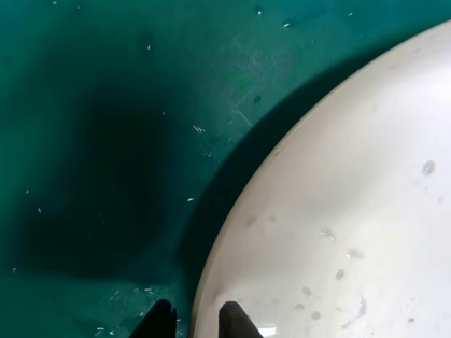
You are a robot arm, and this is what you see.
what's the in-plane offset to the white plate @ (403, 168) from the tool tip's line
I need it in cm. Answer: Shift it 6.4 centimeters right and 3.3 centimeters up.
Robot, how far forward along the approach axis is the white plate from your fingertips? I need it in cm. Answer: 2.8 centimeters ahead.
